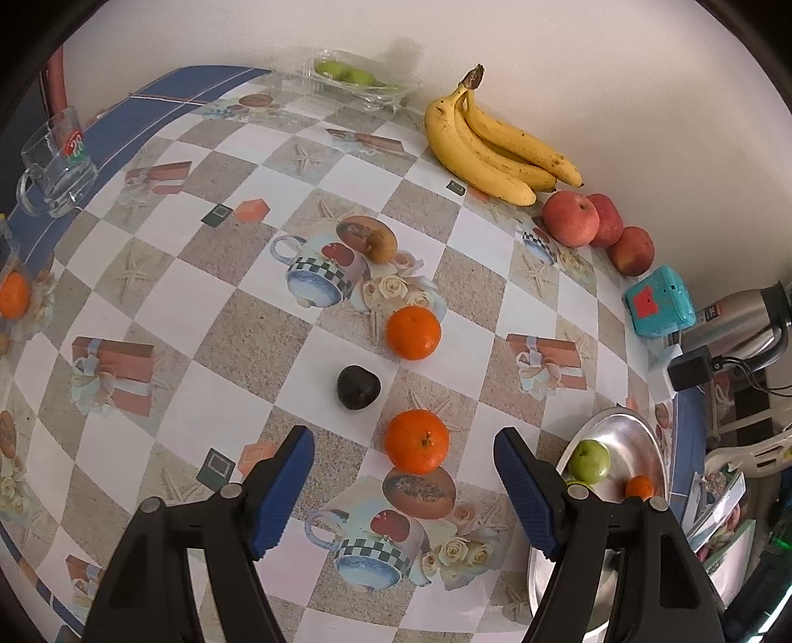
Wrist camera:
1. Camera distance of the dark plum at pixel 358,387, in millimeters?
182
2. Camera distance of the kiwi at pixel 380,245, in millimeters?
218
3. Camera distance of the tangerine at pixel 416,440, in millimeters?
167
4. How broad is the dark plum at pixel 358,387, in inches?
1.1
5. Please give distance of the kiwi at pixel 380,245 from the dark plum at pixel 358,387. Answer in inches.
4.2
